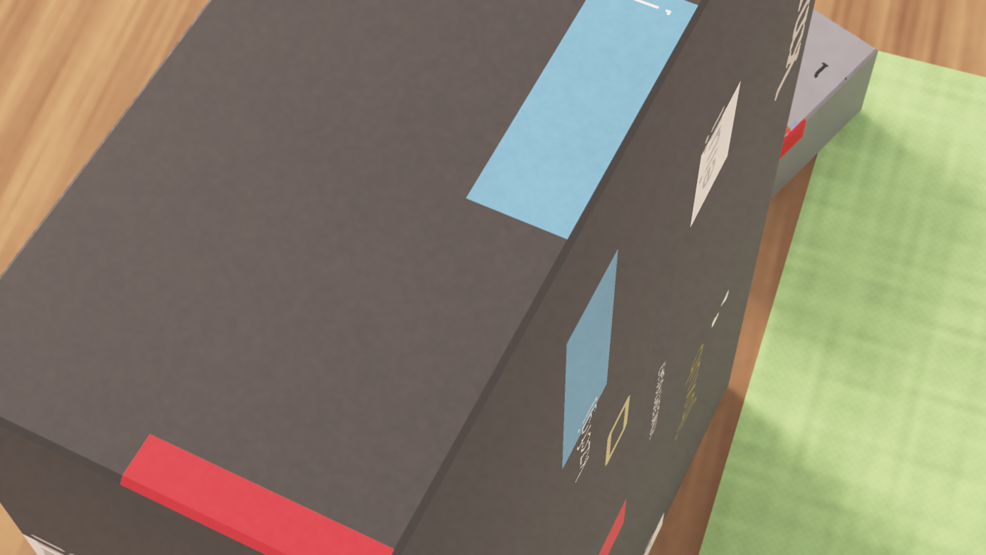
Tell me the distance from the viewpoint to the point at column 650, row 213. (in centimeters) Answer in JSON. Answer: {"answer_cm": 23.3}
Which of the two, the point at column 700, row 175 or the point at column 532, row 203, is further from the camera? Answer in JSON. Answer: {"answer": "point at column 700, row 175"}
which of the point at column 459, row 75 and the point at column 241, row 497 does the camera see from farther away
Answer in JSON. Answer: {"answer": "point at column 459, row 75"}
